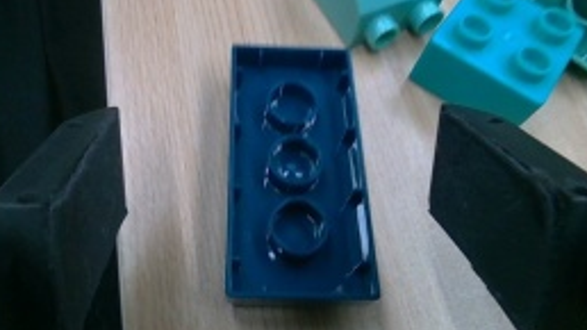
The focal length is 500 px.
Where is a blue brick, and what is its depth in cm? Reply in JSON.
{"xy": [499, 51], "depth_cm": 12.8}
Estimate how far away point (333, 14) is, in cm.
15.2
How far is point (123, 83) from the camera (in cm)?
14.1
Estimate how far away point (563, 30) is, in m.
0.129
